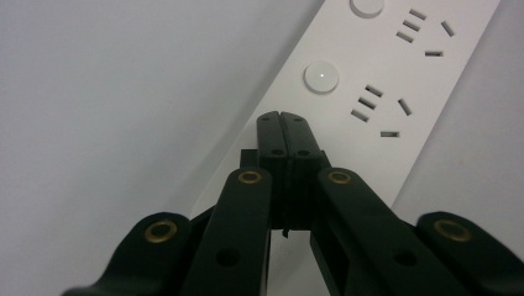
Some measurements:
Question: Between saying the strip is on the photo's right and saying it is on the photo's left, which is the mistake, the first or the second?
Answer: The second

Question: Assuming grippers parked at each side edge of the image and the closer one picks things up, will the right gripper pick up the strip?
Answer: Yes

